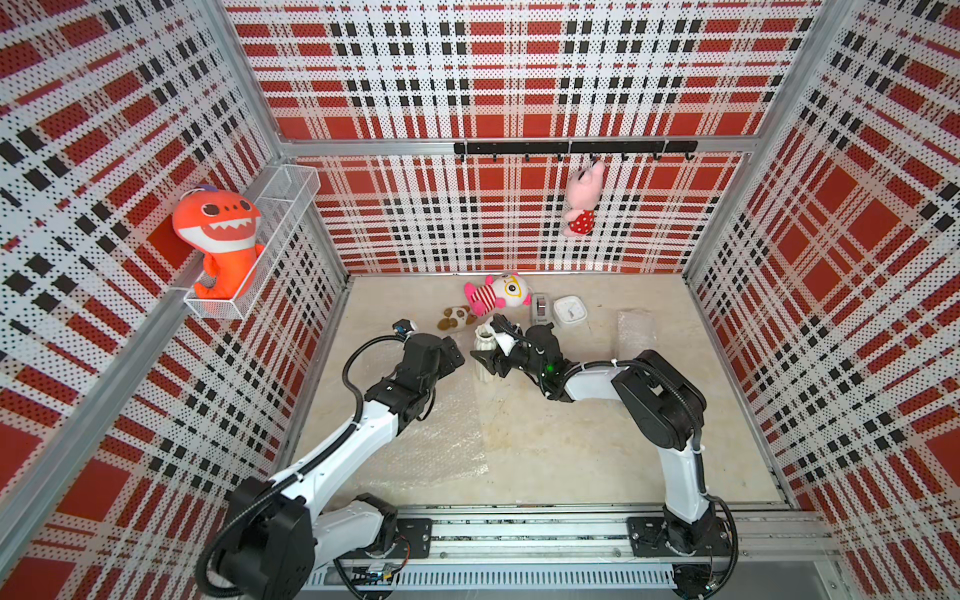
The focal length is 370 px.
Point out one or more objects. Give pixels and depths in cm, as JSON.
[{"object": "grey tape dispenser", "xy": [542, 302], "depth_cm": 109.0}, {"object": "pink pig plush toy", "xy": [584, 188], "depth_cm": 92.6}]
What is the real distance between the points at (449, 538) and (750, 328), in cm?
91.3
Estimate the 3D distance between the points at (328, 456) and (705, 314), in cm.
114.9
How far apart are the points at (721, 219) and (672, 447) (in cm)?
81.1
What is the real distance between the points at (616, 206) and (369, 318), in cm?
82.4
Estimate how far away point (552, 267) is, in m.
1.29
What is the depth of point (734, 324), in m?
1.05
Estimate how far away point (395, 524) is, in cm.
68.4
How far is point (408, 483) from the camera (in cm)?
81.6
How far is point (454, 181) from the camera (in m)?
1.02
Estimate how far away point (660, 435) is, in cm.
52.7
